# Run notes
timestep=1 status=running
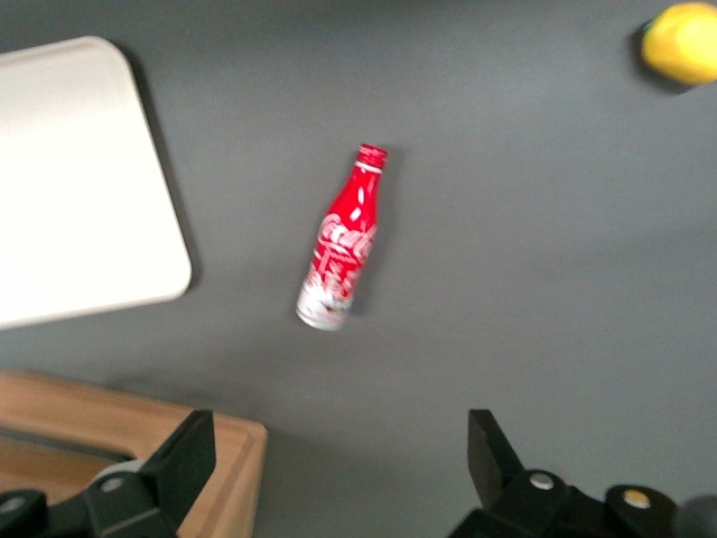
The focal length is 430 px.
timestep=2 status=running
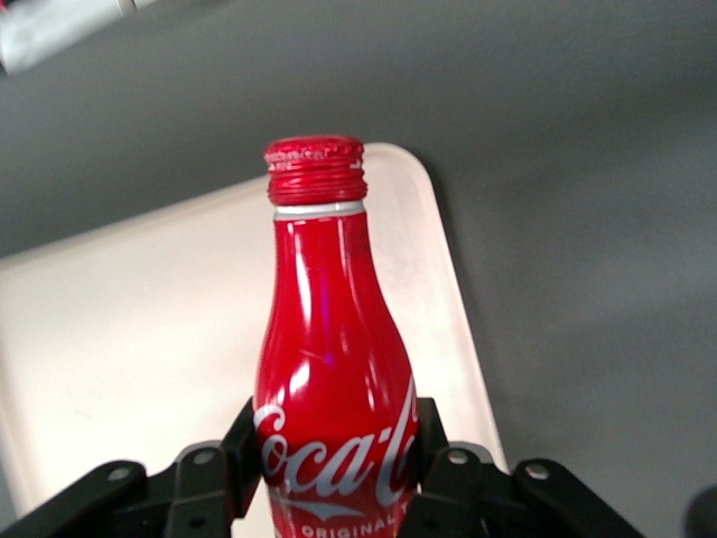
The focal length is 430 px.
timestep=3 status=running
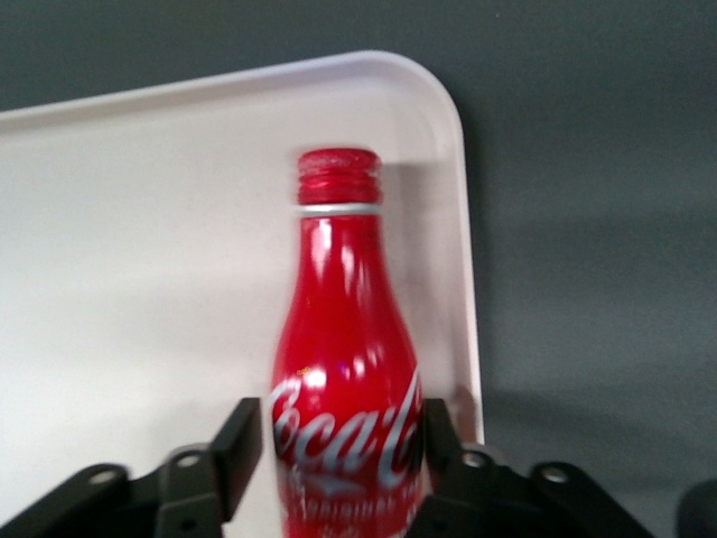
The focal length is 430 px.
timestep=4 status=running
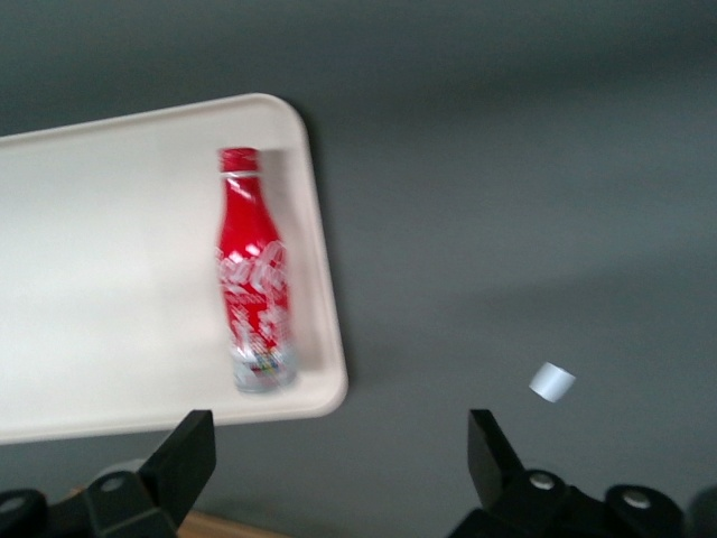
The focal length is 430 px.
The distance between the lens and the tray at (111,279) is 15 in.
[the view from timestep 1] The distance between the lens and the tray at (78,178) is 18 in.
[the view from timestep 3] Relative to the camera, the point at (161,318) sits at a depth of 7 in.
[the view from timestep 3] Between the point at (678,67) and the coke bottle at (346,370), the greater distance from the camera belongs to the point at (678,67).
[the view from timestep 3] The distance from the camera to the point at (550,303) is 6 in.
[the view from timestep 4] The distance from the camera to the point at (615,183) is 13 in.
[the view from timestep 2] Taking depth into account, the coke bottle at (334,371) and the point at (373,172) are 7 in apart.
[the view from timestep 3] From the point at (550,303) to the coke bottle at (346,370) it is 3 in.
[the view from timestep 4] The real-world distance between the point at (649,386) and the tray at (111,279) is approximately 18 in.
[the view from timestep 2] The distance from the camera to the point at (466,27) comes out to 10 in.
